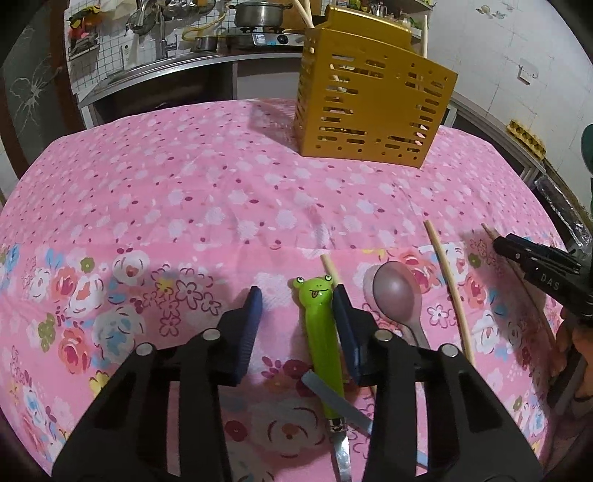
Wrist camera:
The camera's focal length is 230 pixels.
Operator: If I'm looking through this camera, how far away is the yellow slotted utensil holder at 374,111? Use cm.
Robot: 18.7
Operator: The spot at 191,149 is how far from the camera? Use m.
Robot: 0.212
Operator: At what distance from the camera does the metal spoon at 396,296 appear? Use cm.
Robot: 12.7
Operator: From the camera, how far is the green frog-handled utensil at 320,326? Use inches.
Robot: 4.4
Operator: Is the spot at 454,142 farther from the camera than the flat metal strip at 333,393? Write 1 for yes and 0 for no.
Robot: 1
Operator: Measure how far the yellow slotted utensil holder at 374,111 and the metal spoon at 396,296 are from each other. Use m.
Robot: 0.168
